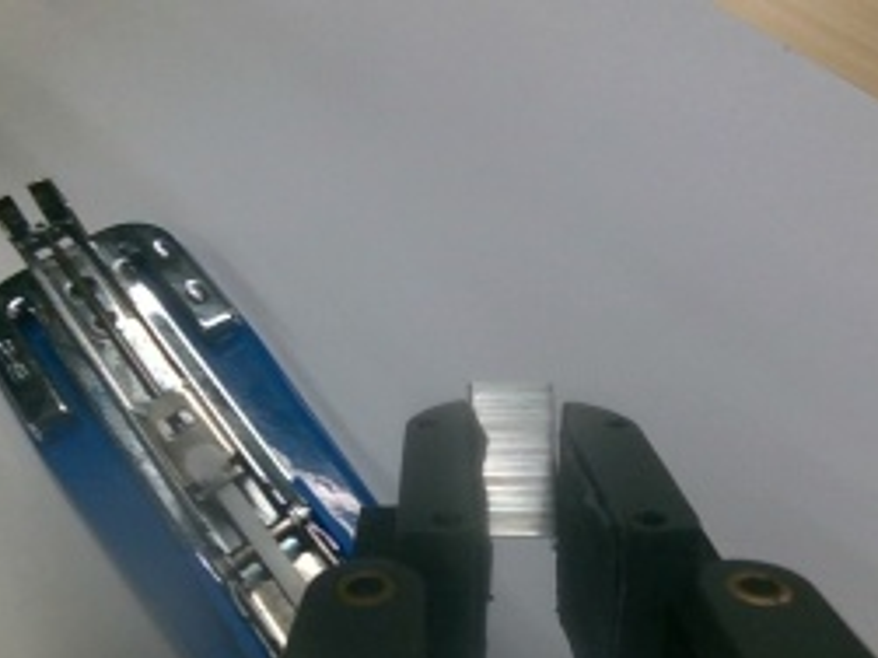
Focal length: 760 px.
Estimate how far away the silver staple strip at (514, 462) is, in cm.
9.6
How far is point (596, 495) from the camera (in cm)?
8.3
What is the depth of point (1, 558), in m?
0.17
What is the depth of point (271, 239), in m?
0.21
